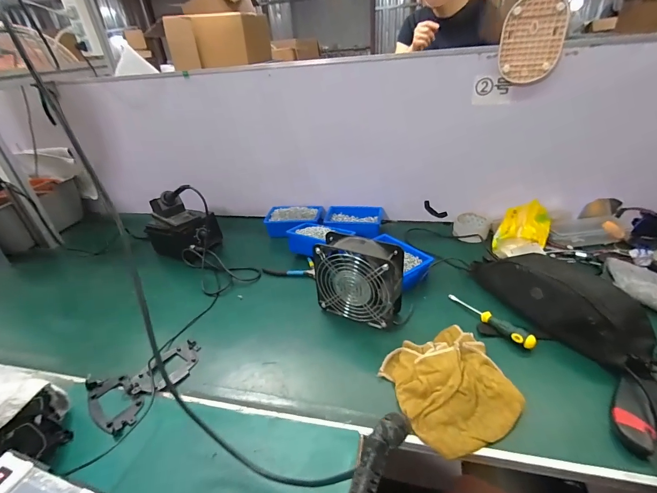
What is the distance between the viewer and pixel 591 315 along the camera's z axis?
1.643ft

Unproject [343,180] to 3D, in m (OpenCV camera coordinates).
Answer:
(0.044, -0.191, 0.959)

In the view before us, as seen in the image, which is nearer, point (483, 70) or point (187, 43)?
point (483, 70)

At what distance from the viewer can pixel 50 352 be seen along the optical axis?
2.130 ft

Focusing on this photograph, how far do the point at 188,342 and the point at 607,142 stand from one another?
1.134 metres

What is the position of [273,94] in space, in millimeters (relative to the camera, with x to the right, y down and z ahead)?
(-142, -390, 848)

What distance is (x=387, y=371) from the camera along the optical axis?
504 millimetres

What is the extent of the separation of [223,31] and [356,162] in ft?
6.104

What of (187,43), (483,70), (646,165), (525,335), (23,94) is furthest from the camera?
(187,43)

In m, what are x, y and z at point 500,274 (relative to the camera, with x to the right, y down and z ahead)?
(0.317, 0.051, 0.608)

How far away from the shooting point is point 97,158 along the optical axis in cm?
103.6

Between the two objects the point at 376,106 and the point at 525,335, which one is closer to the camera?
the point at 525,335

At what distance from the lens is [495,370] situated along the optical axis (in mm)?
483

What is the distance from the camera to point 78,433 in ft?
1.517

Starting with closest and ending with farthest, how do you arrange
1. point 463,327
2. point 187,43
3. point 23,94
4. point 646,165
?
point 463,327
point 646,165
point 23,94
point 187,43

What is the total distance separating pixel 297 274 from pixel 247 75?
19.88 inches

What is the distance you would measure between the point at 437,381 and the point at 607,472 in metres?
0.199

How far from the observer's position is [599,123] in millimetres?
885

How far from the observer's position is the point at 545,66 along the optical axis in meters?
0.675

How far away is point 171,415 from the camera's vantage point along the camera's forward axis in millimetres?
446

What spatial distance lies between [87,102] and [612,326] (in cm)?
134.1

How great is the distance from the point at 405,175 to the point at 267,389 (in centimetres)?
66.9

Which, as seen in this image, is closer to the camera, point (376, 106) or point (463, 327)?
point (463, 327)
